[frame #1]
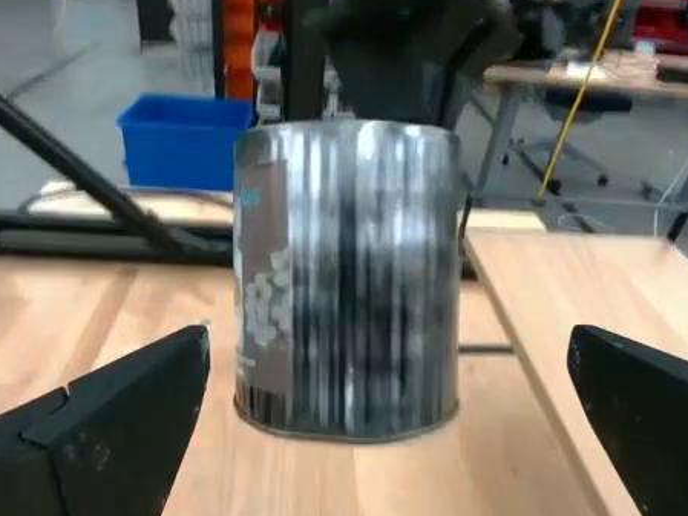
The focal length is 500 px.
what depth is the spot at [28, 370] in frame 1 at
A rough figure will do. 44 cm
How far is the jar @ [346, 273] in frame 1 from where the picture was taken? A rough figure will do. 13 cm
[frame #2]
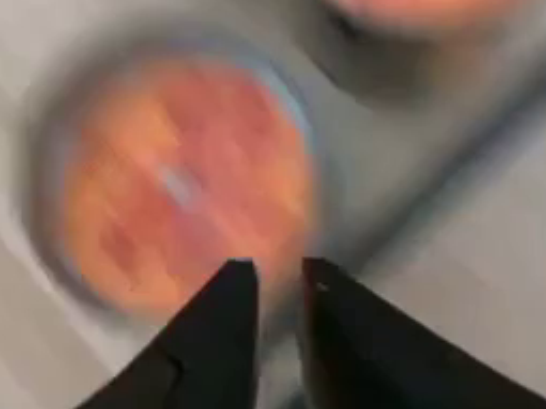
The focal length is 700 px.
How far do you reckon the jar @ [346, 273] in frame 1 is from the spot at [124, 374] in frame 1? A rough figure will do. 7 cm
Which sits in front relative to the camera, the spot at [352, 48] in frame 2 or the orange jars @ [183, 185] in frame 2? The orange jars @ [183, 185] in frame 2
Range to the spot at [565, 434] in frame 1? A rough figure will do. 27 cm
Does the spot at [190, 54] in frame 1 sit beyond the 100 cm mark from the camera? Yep
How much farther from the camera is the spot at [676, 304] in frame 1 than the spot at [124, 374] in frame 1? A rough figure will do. 30 cm
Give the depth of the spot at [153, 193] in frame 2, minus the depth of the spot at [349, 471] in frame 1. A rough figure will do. -22 cm
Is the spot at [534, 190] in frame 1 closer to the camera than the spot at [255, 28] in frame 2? Nope
